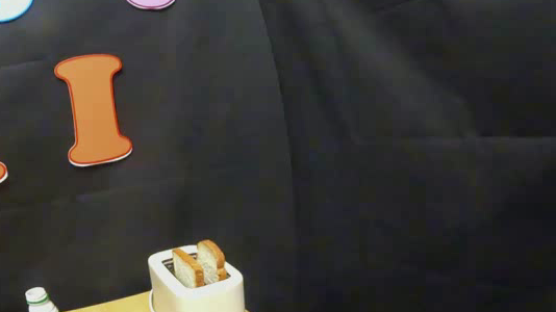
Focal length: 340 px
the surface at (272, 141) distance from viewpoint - 99.7 centimeters
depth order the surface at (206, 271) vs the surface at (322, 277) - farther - The surface at (322, 277)
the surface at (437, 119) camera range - 71.4 centimeters
